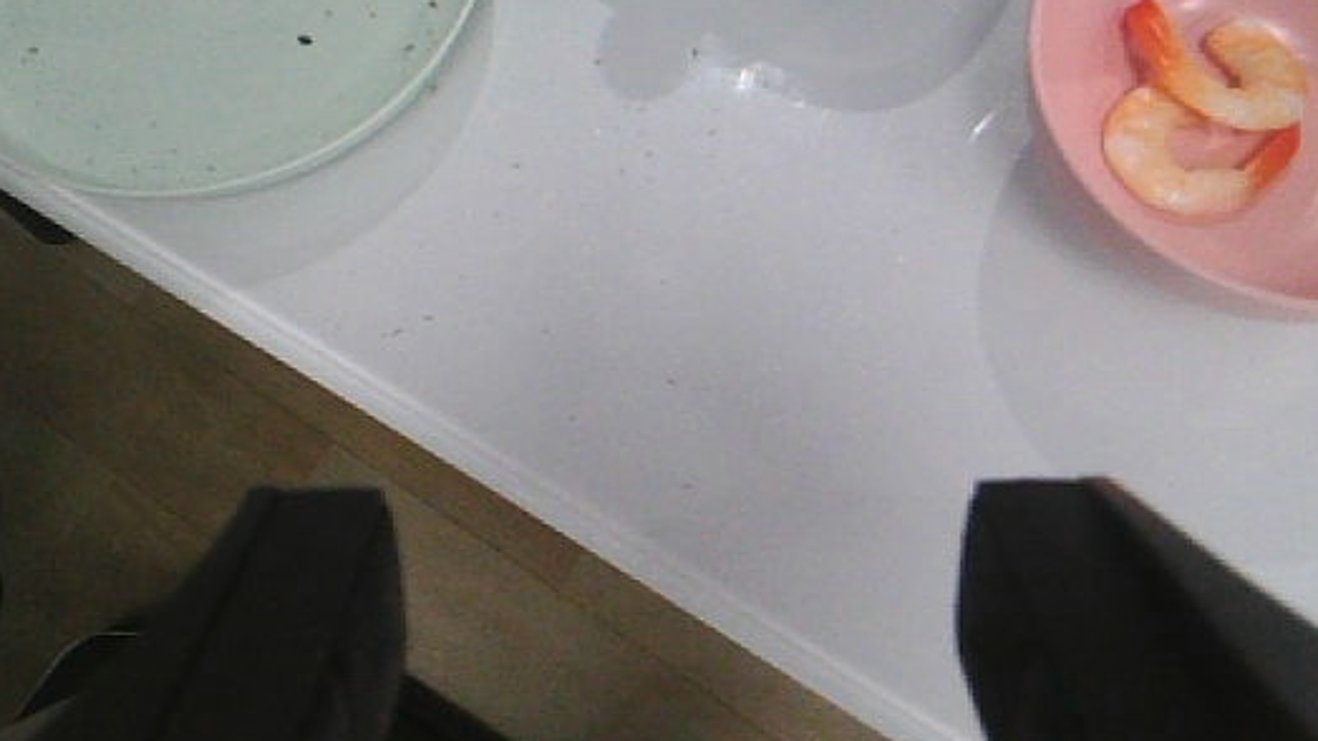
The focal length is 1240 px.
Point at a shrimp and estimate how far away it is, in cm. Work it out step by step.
Location: (1273, 79)
Edge pixels: (1135, 49), (1306, 91)
Span in the image = √((1306 - 1135)² + (91 - 49)²) = 176 px
True span ≈ 4.8 cm
Distance = focal length × true span / span in the image = 1240 × 4.8 / 176 = 33.8 cm
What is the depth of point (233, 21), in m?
0.392
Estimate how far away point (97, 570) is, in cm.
113.6
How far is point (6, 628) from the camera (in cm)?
111.9
